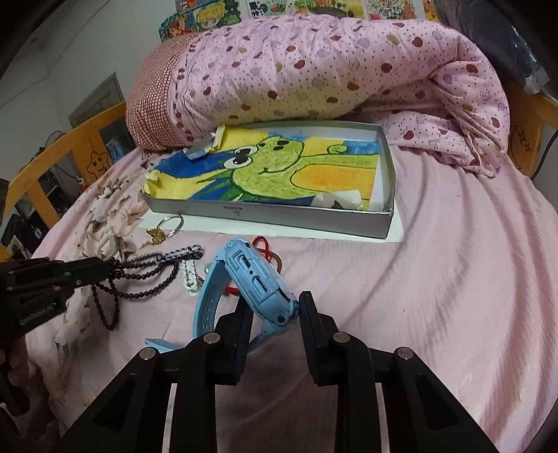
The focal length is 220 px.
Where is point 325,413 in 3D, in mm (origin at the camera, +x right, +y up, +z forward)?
(32, -109, 102)

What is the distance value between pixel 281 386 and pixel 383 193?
0.23 metres

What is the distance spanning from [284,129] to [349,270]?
1.059 ft

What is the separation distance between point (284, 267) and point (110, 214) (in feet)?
1.19

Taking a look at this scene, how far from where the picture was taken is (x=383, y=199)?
227 mm

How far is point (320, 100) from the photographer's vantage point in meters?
0.29

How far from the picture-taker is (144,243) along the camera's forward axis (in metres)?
0.25

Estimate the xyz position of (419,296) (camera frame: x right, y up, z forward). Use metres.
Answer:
(0.113, -0.042, 0.137)

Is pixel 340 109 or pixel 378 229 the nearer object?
pixel 378 229

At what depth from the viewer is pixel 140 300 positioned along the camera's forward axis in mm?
191

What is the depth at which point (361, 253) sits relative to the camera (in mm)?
186

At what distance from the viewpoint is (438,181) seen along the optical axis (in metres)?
0.22

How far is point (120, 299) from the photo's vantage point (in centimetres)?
19.2

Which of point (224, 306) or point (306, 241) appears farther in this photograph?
point (306, 241)

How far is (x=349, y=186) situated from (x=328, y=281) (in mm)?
140

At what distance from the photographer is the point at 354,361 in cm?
6.2

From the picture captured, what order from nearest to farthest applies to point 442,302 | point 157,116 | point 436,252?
point 442,302, point 436,252, point 157,116

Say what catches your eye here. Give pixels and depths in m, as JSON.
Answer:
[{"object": "light blue watch", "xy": [251, 271], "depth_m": 0.101}, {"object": "rolled quilt", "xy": [331, 70], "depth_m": 0.235}, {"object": "beads", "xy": [146, 275], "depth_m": 0.207}]
